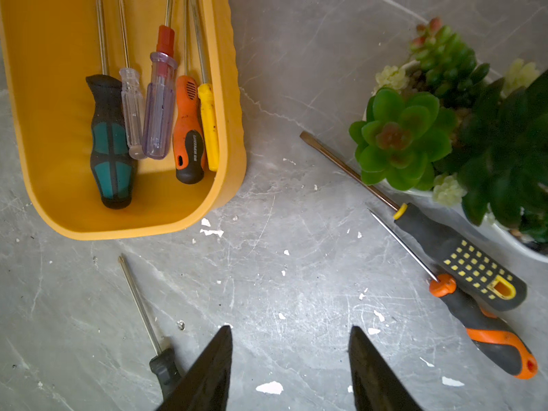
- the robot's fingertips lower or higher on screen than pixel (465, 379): higher
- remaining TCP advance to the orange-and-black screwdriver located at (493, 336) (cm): 4.6
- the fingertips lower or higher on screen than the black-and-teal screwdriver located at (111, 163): lower
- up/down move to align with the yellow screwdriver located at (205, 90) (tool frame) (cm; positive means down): -8.2
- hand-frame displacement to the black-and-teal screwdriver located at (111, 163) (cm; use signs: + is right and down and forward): [-15.3, -2.7, 13.6]
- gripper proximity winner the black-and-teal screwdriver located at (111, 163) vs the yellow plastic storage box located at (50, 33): black-and-teal screwdriver
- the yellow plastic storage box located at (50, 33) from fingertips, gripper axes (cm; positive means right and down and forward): [-20.1, -12.3, 17.4]
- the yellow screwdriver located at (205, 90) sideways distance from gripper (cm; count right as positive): -6.8
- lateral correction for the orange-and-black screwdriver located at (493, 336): right
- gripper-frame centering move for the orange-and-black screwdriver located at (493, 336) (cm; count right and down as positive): [14.9, 6.2]
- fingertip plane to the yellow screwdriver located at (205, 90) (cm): 15.7
